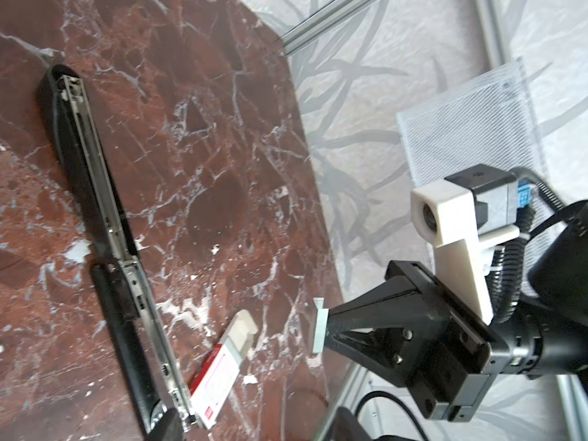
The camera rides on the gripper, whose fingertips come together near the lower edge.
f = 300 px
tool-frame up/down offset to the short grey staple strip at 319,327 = 4.8 cm down.
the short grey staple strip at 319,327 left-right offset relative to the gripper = 4.6 cm right.
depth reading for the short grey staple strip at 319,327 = 20.8 cm.
